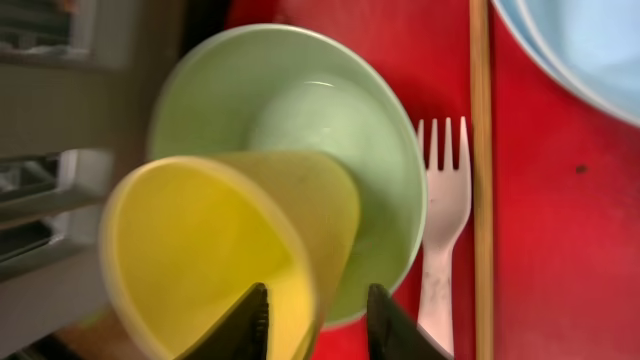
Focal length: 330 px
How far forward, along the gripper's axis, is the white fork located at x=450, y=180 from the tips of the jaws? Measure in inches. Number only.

2.2

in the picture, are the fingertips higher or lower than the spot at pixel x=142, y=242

lower

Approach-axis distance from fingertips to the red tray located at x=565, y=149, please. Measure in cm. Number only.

4.7

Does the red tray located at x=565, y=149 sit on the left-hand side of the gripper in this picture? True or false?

false

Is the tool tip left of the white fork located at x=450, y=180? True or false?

true

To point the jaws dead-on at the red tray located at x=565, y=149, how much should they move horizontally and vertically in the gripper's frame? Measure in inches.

right 3.8, up 1.2

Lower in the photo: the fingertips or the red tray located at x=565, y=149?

the fingertips

